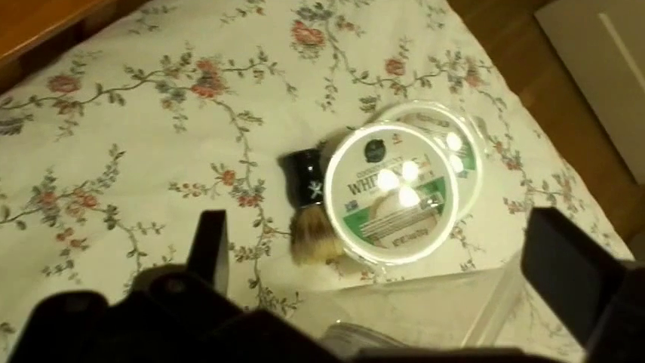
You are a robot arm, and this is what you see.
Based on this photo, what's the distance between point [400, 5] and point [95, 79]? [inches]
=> 13.4 inches or so.
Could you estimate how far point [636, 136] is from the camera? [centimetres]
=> The depth is 187.8 centimetres.
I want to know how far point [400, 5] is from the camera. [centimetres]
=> Around 61.8 centimetres.
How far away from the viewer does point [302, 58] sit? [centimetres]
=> It's 54.7 centimetres away.
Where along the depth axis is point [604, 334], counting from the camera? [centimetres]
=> Looks like 9.9 centimetres.
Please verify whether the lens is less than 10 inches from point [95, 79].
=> No
